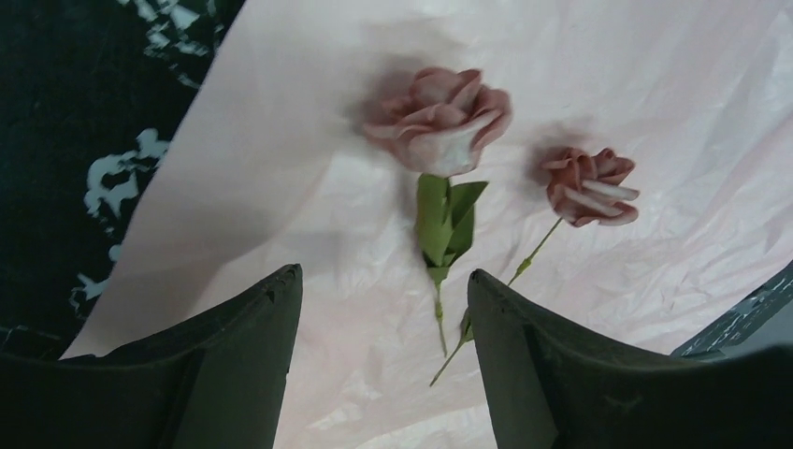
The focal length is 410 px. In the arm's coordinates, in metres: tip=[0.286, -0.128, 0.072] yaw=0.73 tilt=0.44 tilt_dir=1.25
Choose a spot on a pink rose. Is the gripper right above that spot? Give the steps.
Pink rose: pixel (450, 116)
Going straight down, the gripper lands at: (346, 209)
Error right in the picture ≈ 0.030 m
Error up in the picture ≈ 0.053 m
Picture right, in the arm's axes = (cos(yaw), sin(yaw)) = (cos(0.73), sin(0.73)) = (0.745, 0.667)
Picture up, in the arm's axes = (-sin(yaw), cos(yaw)) = (-0.667, 0.745)
Move = error right * picture right + error up * picture up = 0.030 * (0.745, 0.667) + 0.053 * (-0.667, 0.745) = (-0.013, 0.059) m
New position = tip + move = (0.286, -0.128) + (-0.013, 0.059) = (0.273, -0.069) m
Distance to move = sqrt((-0.013)^2 + 0.059^2) = 0.060 m
Lined up (within 0.02 m)? 0.060 >= 0.02, so no
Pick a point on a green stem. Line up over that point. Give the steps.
Green stem: pixel (524, 266)
Going straight down, the gripper lands at: (346, 209)
Error right in the picture ≈ 0.113 m
Error up in the picture ≈ -0.072 m
Picture right, in the arm's axes = (cos(yaw), sin(yaw)) = (cos(0.73), sin(0.73)) = (0.745, 0.667)
Picture up, in the arm's axes = (-sin(yaw), cos(yaw)) = (-0.667, 0.745)
Move = error right * picture right + error up * picture up = 0.113 * (0.745, 0.667) + (-0.072) * (-0.667, 0.745) = (0.132, 0.022) m
New position = tip + move = (0.286, -0.128) + (0.132, 0.022) = (0.418, -0.106) m
Distance to move = sqrt(0.132^2 + 0.022^2) = 0.134 m
Lined up before the move (within 0.02 m)? 0.134 >= 0.02, so no
